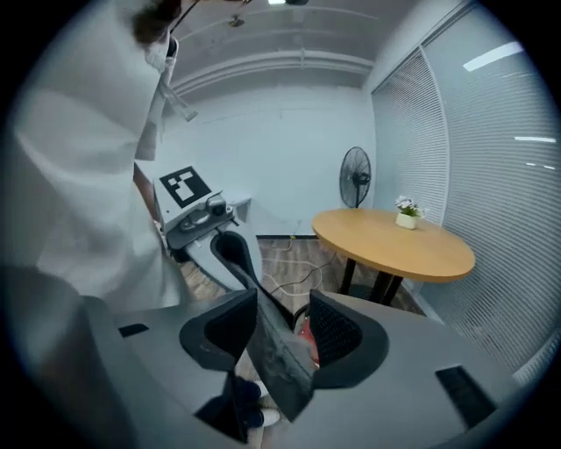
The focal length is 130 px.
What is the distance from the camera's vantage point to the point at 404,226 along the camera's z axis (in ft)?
2.03

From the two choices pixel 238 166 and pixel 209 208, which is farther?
pixel 238 166

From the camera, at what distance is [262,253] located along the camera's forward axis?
1.86 meters

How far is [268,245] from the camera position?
2.08 m

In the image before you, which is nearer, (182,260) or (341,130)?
(182,260)

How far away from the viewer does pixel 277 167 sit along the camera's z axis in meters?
1.93

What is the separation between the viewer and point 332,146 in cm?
172.4

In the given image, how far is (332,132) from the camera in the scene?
1.66 metres

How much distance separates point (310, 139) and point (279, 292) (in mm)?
2047

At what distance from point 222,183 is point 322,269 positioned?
2.03 metres

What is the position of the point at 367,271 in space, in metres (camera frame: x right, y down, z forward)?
(1.004, 0.544, 1.369)

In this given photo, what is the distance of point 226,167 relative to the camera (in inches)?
78.06

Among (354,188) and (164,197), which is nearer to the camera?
(164,197)

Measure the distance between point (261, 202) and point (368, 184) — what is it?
1.59 meters

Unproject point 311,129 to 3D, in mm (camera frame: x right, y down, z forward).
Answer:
(421, -1438, 1688)

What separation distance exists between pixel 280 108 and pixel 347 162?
1.33m

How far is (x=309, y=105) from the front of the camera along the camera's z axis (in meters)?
1.57
